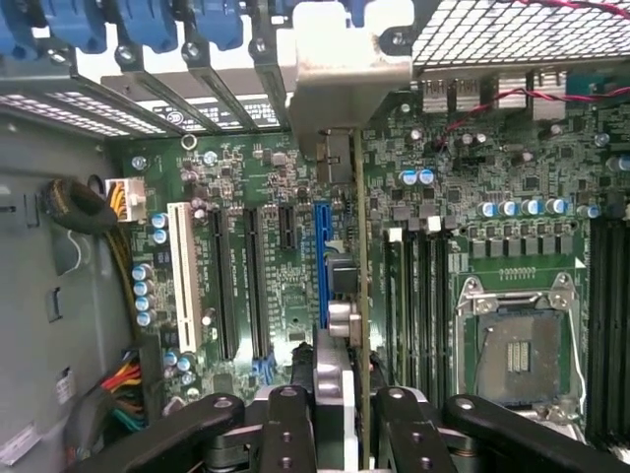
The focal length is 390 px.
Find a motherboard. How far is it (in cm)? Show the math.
Pixel: (482, 209)
Opposite edges: (132, 240), (589, 255)
Size in pixels = √((589 - 132)² + (255 - 240)²) = 457 px
Actual size ≈ 27.4 cm
Distance from the camera = focal length · actual size / size in pixels = 390 · 27.4 / 457 = 23.4 cm
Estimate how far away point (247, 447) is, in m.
0.093
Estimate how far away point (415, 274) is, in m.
0.230
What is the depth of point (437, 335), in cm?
23.4
